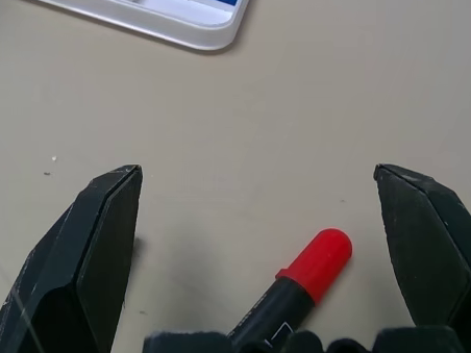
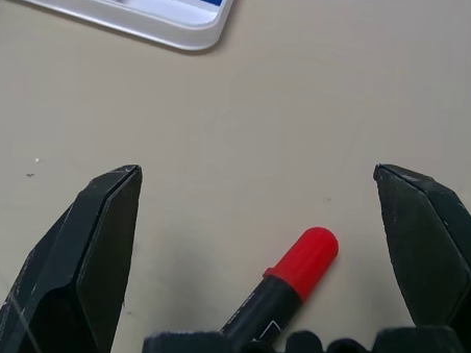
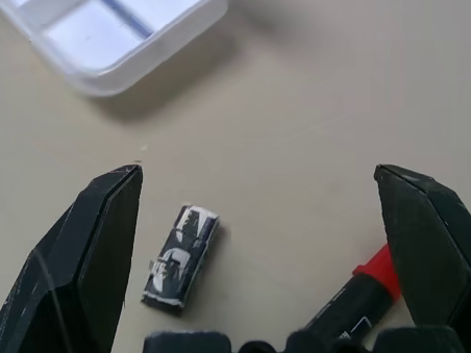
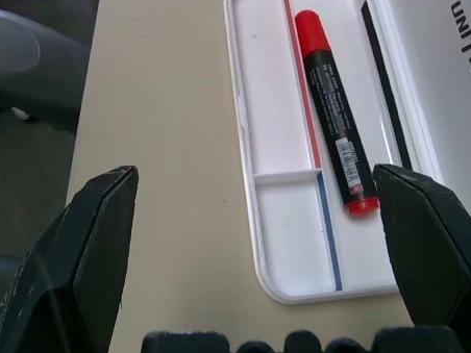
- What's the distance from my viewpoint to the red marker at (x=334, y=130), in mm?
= 217
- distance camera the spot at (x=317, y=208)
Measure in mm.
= 215
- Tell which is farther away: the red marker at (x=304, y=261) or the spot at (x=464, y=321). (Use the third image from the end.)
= red marker at (x=304, y=261)
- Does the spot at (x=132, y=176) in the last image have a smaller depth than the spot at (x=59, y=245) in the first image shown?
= No
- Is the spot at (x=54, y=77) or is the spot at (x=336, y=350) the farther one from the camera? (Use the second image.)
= spot at (x=54, y=77)
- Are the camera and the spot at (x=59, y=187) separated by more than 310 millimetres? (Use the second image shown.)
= No
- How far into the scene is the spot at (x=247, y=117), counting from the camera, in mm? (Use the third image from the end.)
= 202
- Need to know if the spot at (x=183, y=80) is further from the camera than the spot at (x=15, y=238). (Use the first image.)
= Yes
